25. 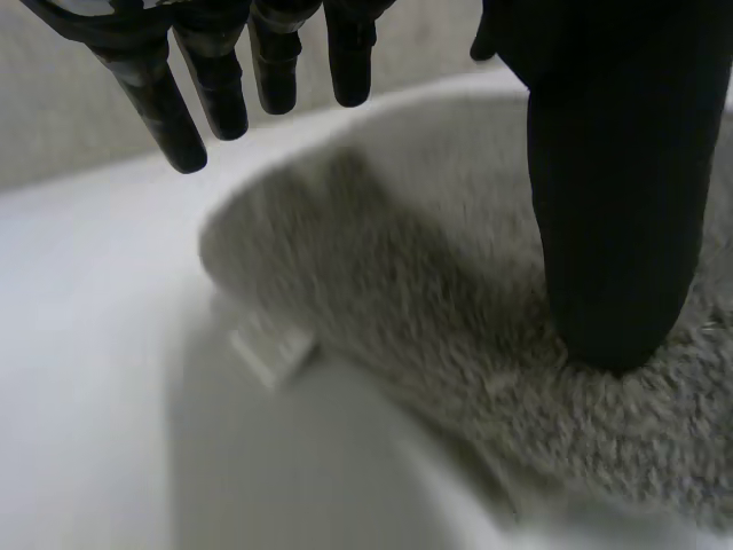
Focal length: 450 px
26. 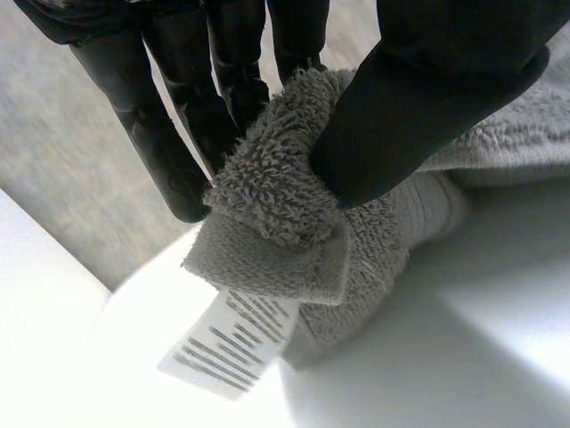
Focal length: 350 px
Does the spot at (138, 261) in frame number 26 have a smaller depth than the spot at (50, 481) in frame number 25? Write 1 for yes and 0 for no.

0

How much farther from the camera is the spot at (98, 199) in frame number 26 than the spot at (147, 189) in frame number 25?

8.3 centimetres

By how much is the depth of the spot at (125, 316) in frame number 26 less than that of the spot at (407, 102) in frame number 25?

14.2 centimetres

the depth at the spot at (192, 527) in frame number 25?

24.7 centimetres

